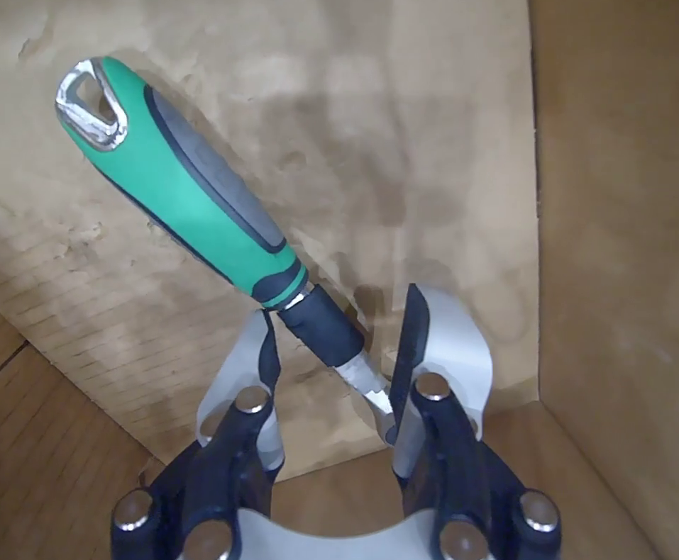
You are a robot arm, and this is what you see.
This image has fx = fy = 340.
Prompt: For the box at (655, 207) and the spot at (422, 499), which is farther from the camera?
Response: the box at (655, 207)

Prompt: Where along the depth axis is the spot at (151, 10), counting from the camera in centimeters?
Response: around 9.7 centimetres

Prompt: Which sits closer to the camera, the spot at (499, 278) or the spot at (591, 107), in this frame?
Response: the spot at (591, 107)

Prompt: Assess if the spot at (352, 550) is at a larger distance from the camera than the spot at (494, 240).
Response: no

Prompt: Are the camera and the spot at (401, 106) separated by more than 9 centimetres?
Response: yes

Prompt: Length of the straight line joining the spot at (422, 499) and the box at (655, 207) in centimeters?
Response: around 10.0 centimetres

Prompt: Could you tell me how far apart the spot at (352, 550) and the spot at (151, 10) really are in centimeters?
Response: around 14.3 centimetres

